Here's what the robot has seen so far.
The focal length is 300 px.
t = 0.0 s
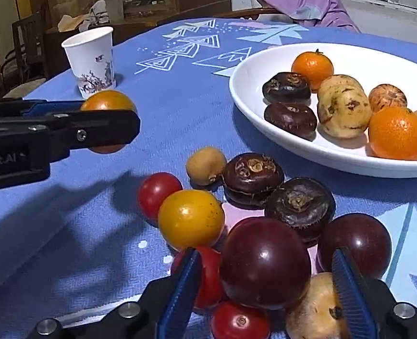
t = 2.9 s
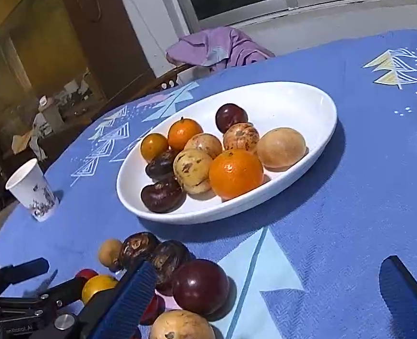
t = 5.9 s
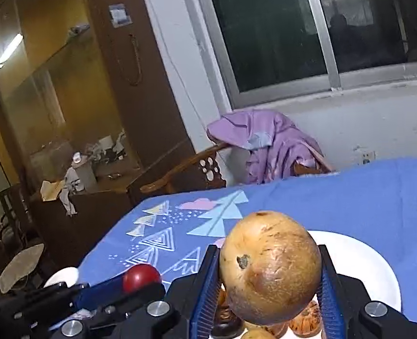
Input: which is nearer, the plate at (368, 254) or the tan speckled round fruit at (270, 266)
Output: the tan speckled round fruit
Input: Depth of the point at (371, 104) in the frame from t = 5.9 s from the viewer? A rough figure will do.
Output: 114 cm
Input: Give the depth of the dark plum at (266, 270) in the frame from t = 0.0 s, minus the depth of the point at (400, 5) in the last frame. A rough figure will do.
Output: -87 cm
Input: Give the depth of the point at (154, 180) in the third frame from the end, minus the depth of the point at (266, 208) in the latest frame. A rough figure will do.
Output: -35 cm
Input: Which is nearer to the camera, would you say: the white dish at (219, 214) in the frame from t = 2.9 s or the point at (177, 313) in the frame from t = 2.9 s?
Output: the point at (177, 313) in the frame from t = 2.9 s
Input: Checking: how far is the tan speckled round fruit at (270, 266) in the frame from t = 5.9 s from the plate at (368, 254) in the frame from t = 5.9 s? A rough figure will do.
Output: 28 cm
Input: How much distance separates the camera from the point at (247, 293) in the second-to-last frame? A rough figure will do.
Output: 19 cm
